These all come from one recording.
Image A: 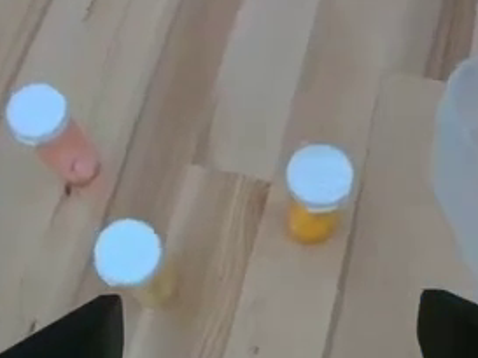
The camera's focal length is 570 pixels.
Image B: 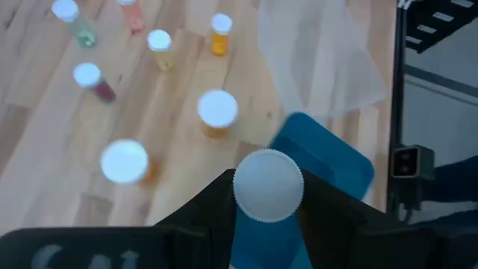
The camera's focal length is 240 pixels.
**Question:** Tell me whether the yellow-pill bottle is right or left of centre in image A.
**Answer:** Right.

